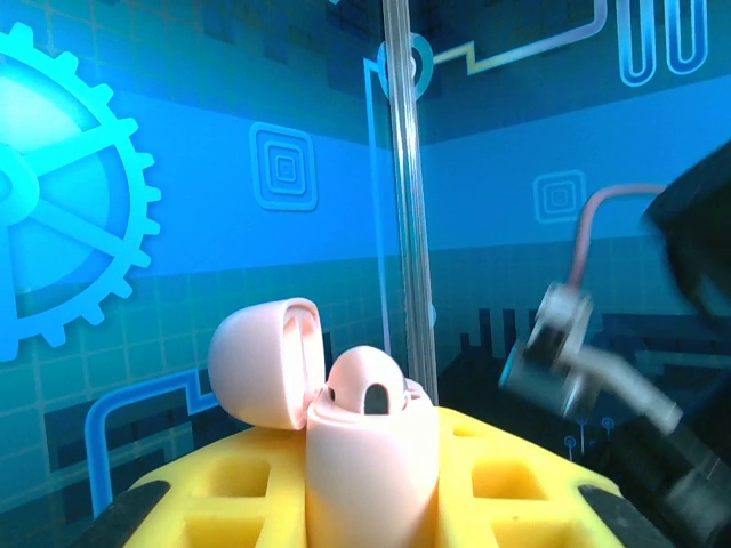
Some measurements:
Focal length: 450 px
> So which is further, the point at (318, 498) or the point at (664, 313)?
The point at (664, 313).
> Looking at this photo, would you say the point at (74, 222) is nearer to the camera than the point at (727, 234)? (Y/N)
N.
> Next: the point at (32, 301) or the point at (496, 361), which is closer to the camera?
The point at (32, 301).
